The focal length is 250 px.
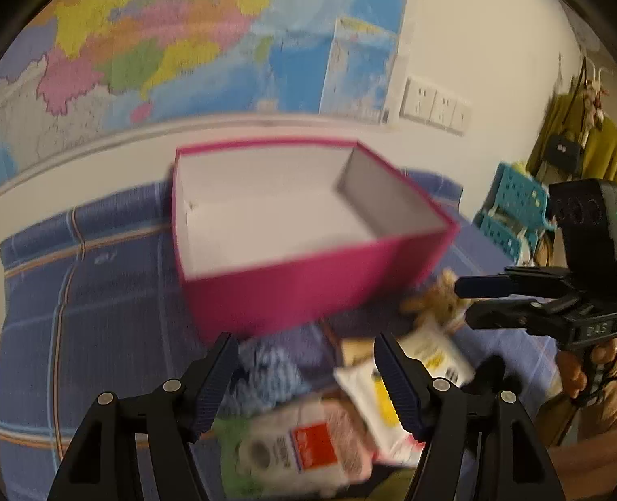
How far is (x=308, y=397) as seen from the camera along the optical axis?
186 millimetres

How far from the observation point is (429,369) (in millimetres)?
183

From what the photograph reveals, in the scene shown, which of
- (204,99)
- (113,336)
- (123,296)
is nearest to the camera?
(113,336)

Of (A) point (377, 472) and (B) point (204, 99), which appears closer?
(A) point (377, 472)

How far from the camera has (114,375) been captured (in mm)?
159

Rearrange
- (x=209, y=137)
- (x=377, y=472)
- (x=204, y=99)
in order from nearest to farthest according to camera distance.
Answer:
(x=377, y=472)
(x=204, y=99)
(x=209, y=137)

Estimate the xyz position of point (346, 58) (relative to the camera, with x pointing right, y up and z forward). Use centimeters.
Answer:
(6.1, 31.3, 31.0)

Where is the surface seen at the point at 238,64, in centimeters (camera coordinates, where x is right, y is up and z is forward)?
(-9.4, 26.0, 26.5)

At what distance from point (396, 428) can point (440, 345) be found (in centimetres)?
9.9

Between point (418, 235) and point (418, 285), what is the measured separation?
12.8cm

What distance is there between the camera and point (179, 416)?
5.6 centimetres

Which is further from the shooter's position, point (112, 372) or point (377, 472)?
point (112, 372)

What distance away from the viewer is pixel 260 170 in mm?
362

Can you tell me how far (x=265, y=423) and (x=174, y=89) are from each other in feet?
1.289

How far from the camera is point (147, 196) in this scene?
1.015 ft

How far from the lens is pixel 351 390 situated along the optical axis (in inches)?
6.27

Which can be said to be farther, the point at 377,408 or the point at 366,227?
the point at 366,227

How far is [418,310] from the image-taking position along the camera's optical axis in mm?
268

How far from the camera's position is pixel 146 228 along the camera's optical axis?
0.325 meters

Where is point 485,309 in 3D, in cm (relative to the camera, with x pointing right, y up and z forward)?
(16.5, -5.1, 18.4)

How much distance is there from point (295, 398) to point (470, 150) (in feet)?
2.413

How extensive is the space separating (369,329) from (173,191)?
9.73 inches

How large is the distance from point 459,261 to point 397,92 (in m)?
0.334
